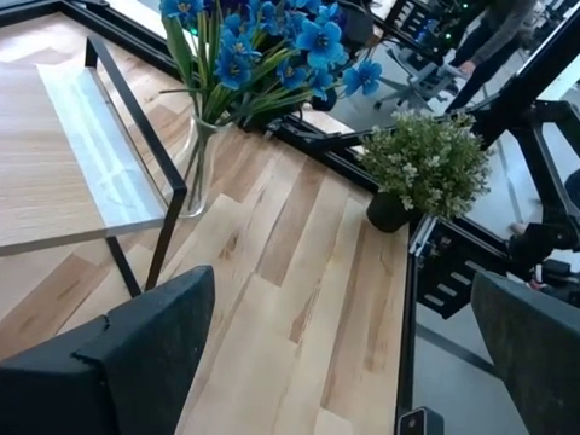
<question>What distance is the spot at pixel (178, 354) from the camera at? Tell me briefly.</question>
<answer>About 8.5 centimetres.</answer>
<question>Which would the camera see as farther away: the spot at pixel (435, 243) or the spot at pixel (231, 226)? Answer in a sentence.</question>
<answer>The spot at pixel (435, 243) lies farther out.</answer>
<question>What is the depth value of the spot at pixel (185, 119)? Answer in a sentence.</question>
<answer>It's about 65.5 centimetres away.</answer>
<question>Need to know if the spot at pixel (282, 250) is further from the camera than the spot at pixel (373, 183).</question>
<answer>Nope</answer>
<question>Checking: how far is the spot at pixel (481, 254) from my camera right now? Tell me briefly.</question>
<answer>76.4 centimetres, roughly.</answer>
